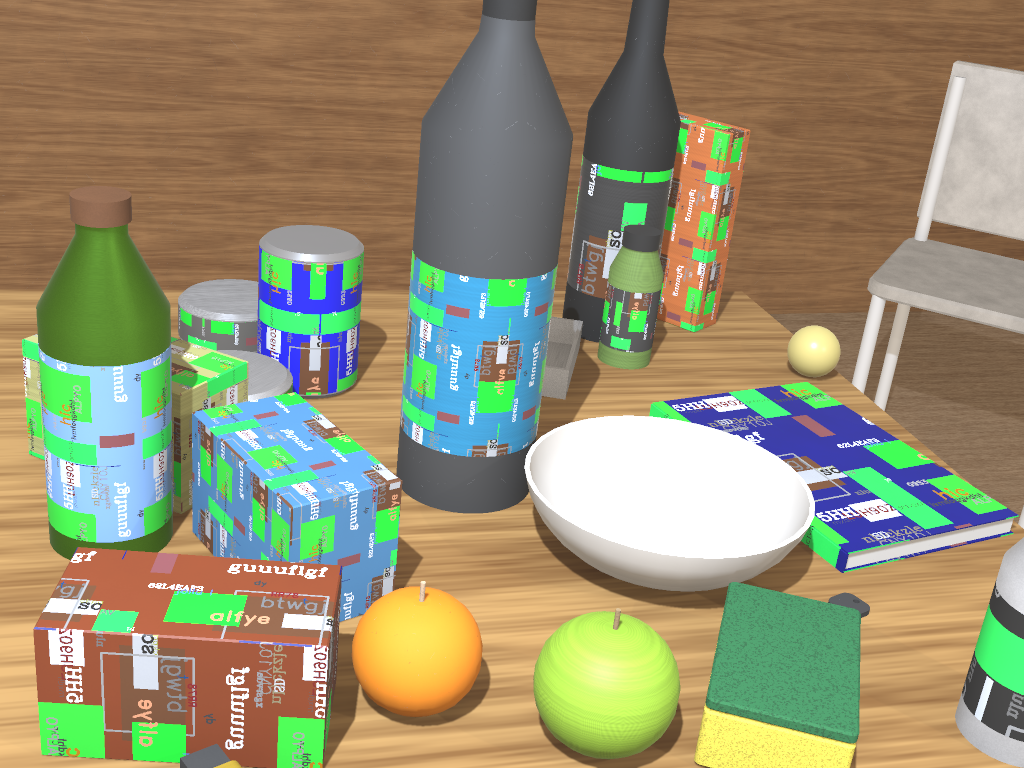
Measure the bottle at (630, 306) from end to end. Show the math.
True size ≈ 11.7 cm
Endpoints: (621, 368), (643, 225)
Apparent size = √((643 − 621)² + (368 − 225)²) = 145 px
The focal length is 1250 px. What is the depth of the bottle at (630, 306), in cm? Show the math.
Distance from the camera = focal length × true size ÷ apparent size = 1250 × 11.7 ÷ 145 = 100.9 cm
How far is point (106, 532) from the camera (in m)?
0.68
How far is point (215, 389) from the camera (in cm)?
73.9
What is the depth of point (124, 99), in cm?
283.8
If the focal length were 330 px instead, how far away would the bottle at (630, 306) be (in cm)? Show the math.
Distance from the camera = focal length × true size ÷ apparent size = 330 × 11.7 ÷ 145 = 26.6 cm
